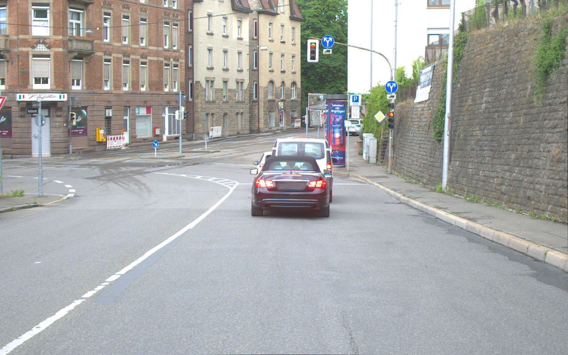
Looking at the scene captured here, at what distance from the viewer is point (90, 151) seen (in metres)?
74.2

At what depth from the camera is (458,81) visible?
32538 mm

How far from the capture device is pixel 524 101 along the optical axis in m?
24.9

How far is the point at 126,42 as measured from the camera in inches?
3112

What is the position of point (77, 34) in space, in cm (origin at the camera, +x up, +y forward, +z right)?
(987, 7241, -1462)

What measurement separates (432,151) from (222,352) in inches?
1307

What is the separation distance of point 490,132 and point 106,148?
51.6 m

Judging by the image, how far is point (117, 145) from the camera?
7747 centimetres

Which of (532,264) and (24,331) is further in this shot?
(532,264)

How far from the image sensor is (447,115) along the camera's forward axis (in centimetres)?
3601

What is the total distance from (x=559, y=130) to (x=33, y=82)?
54374 mm

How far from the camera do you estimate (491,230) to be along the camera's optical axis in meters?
18.7

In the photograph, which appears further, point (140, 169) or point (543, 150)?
point (140, 169)

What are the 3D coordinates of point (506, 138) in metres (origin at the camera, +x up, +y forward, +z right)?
(0.90, 26.17, 5.78)

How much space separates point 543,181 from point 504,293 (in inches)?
421

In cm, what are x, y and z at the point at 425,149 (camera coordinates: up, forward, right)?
(103, 4248, 601)

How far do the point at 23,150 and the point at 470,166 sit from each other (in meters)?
47.0

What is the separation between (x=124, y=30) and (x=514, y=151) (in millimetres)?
57759

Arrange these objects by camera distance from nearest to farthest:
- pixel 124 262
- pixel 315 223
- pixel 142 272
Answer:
1. pixel 142 272
2. pixel 124 262
3. pixel 315 223

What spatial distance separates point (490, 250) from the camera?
53.5 ft

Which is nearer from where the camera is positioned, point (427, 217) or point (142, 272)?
point (142, 272)

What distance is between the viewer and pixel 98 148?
7526 centimetres

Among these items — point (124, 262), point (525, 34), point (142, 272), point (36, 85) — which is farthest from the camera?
point (36, 85)
